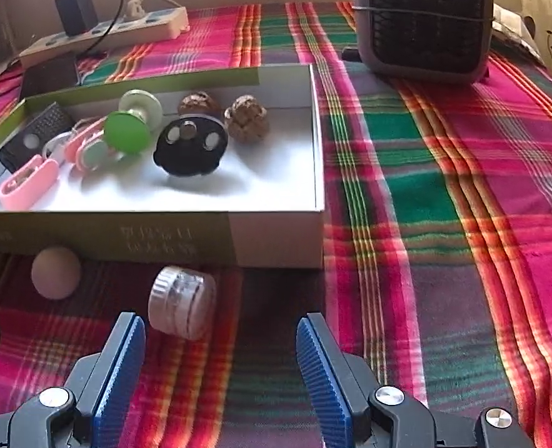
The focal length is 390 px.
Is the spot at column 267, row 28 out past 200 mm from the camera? Yes.
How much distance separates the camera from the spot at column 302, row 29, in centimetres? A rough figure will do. 42 cm.
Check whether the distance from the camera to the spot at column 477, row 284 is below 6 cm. No.
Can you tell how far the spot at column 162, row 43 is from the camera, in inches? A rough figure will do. 17 in.
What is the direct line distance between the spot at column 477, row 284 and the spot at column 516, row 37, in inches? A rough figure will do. 14 in.
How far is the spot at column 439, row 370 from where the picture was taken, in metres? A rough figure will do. 0.13 m.
